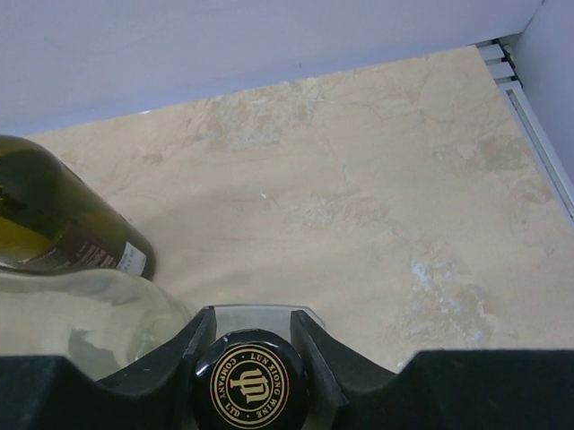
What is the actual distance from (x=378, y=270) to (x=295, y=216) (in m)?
0.099

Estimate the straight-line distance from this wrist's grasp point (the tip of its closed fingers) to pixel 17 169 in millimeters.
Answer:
159

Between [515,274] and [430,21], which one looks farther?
[430,21]

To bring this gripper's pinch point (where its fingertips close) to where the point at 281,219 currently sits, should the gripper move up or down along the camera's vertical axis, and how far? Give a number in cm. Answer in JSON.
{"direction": "up", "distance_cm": 3.3}

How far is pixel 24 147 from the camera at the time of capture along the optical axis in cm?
21.2

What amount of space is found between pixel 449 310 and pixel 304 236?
0.495ft

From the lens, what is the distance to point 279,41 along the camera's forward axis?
424 millimetres

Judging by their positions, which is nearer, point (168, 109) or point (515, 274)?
point (515, 274)

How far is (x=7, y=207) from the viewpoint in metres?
0.200

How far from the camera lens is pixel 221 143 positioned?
0.442m

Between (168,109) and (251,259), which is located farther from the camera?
(168,109)

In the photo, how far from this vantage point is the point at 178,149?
17.35 inches

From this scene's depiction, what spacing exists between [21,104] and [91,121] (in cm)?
7.5

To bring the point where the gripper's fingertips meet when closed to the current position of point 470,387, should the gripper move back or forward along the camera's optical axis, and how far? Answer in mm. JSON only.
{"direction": "back", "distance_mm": 112}

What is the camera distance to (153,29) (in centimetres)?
38.3

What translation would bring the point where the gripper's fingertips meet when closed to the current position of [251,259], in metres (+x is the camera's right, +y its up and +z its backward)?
(-0.023, -0.007, -0.244)

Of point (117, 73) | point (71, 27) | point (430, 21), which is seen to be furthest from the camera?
point (430, 21)

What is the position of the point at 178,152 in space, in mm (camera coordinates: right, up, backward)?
(-125, 71, -438)

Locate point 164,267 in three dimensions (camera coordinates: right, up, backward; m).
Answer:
(-0.125, -0.053, -0.388)

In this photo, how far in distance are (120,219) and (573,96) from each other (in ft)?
1.568

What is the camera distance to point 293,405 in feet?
0.298

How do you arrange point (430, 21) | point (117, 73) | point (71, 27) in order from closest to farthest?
1. point (71, 27)
2. point (117, 73)
3. point (430, 21)

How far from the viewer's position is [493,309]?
14.45 inches

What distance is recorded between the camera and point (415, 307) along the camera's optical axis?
0.368m

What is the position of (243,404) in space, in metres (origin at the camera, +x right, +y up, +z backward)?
(-0.010, -0.044, -0.089)

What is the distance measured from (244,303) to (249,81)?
0.263 meters

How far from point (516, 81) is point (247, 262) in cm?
39.1
